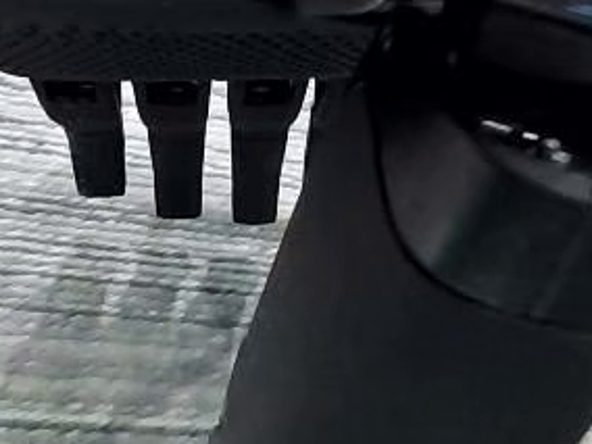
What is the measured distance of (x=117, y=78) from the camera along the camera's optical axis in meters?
0.08

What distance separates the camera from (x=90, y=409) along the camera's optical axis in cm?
20.2

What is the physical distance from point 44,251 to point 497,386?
18.2 centimetres

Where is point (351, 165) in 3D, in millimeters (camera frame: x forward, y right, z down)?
(66, 6, -6)

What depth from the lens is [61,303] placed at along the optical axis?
0.683 ft

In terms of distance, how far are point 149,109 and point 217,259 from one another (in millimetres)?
105

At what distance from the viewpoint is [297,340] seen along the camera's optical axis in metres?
0.07

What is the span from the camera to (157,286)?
22.3cm

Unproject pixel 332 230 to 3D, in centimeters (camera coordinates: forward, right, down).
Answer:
(6.9, 0.4, 0.1)

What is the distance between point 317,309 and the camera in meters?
0.07

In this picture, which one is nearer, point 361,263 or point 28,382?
point 361,263

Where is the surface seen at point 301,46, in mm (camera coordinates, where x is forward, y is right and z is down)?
(70, 1, -20)

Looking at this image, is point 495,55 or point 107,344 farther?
point 107,344

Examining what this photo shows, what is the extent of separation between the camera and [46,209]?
0.22m

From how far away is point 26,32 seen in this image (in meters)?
0.07

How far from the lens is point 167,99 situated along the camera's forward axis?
0.435 feet

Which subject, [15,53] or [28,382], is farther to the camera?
[28,382]

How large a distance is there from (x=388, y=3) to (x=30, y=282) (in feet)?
0.60
